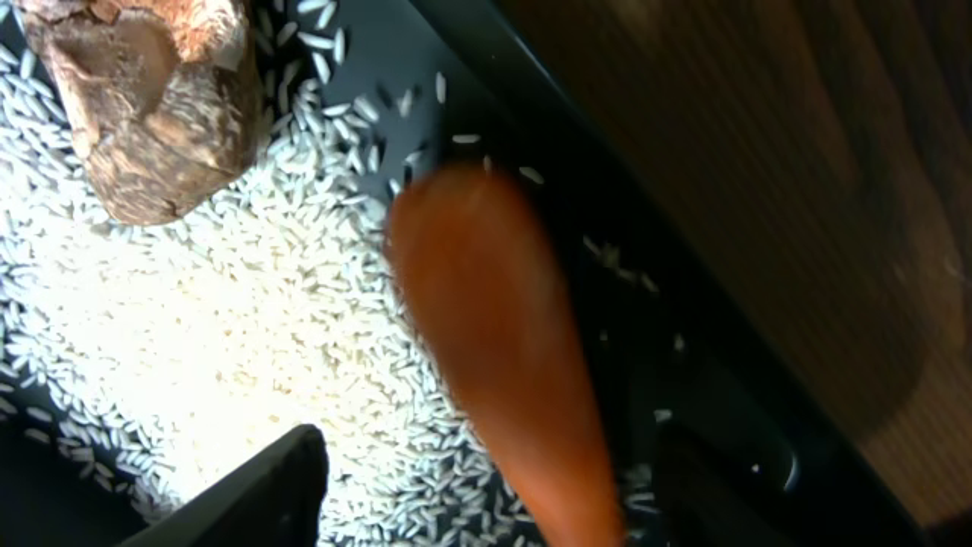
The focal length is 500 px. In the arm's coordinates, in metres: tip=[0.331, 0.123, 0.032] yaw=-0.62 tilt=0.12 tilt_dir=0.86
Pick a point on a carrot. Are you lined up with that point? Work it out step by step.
Carrot: at (471, 256)
Spot straight below the gripper: (484, 350)
Offset right in the picture ≈ -0.003 m
Offset up in the picture ≈ 0.036 m
Picture right, in the arm's axes = (cos(yaw), sin(yaw)) = (cos(-0.62), sin(-0.62)) = (0.814, -0.581)
Picture up, in the arm's axes = (-sin(yaw), cos(yaw)) = (0.581, 0.814)
Move = offset right * picture right + offset up * picture up = -0.003 * (0.814, -0.581) + 0.036 * (0.581, 0.814) = (0.018, 0.031) m
New position = tip + move = (0.331, 0.123) + (0.018, 0.031) = (0.349, 0.154) m
Distance to move = sqrt(0.018^2 + 0.031^2) = 0.036 m
Lined up (within 0.02 m)? 0.036 >= 0.02, so no
